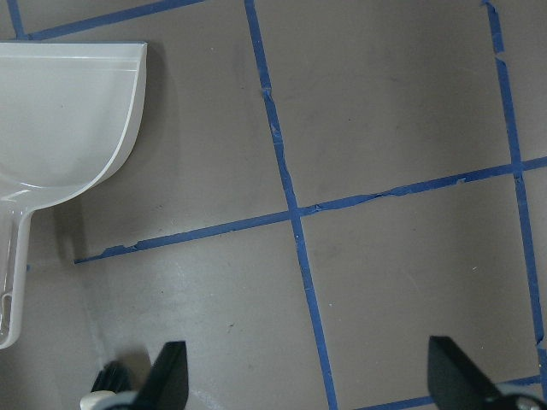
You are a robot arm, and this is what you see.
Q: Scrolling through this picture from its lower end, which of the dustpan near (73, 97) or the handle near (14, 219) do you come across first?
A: the handle
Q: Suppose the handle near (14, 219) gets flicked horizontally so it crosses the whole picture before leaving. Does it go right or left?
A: right
